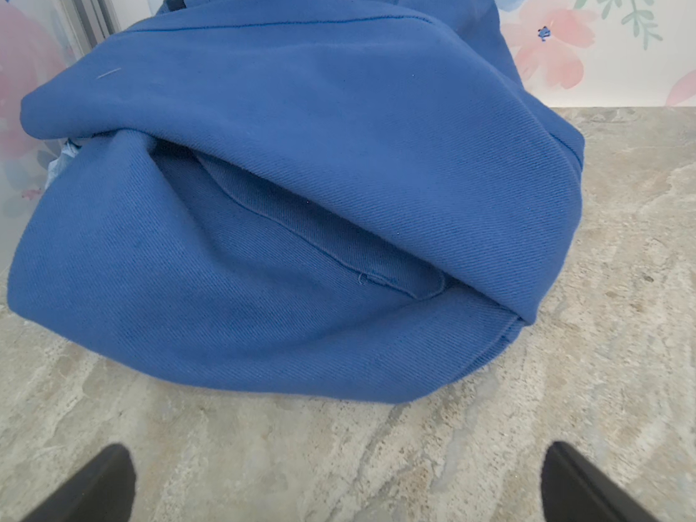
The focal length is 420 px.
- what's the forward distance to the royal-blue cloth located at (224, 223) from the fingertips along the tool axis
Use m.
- 0.15 m.
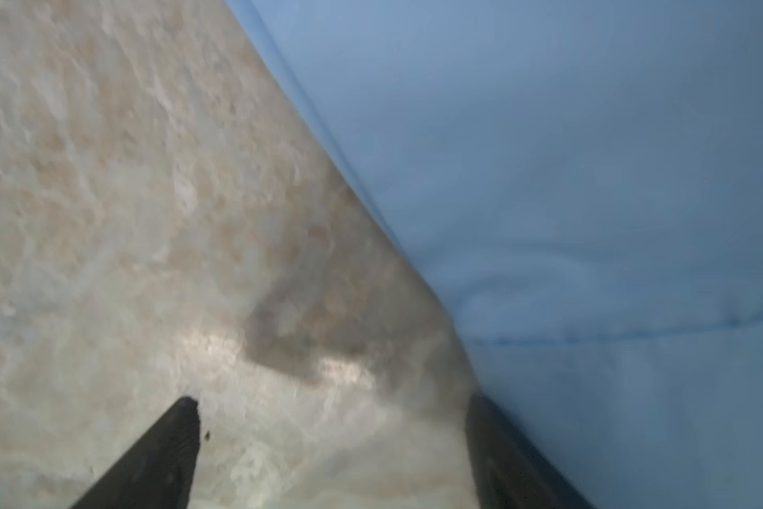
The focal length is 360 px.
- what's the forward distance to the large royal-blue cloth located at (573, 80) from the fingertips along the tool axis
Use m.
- 0.02 m.
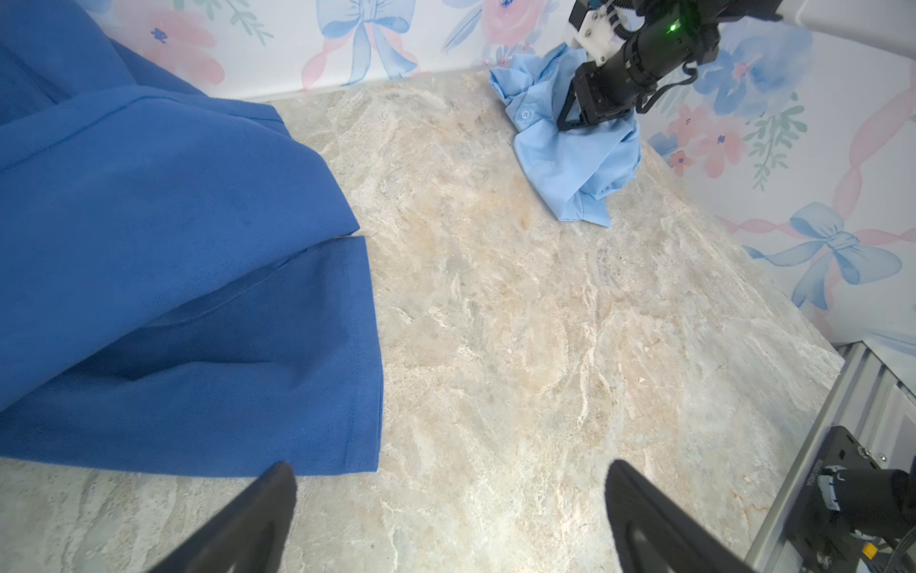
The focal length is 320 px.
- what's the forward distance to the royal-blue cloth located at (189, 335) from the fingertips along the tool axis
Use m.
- 0.17 m.
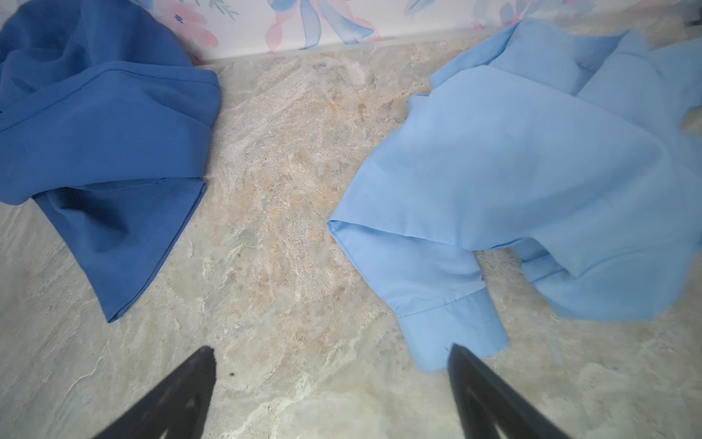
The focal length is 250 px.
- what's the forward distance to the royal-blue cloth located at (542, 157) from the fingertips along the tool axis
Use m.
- 0.14 m.
